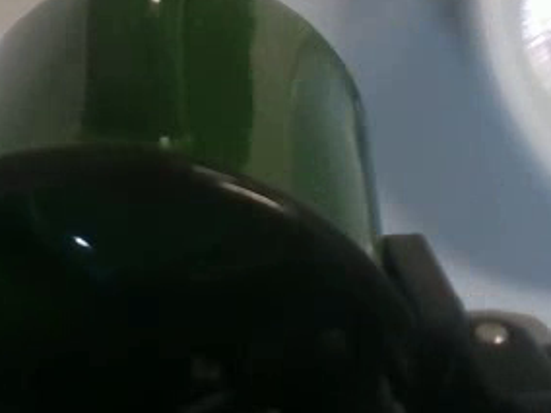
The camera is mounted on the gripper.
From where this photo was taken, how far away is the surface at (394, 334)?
About 14.9cm
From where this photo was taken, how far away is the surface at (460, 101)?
About 32.5cm
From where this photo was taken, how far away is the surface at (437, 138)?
About 32.5cm
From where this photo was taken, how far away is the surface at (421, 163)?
About 32.5cm
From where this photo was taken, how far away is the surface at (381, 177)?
About 32.3cm
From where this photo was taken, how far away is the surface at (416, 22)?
About 32.2cm
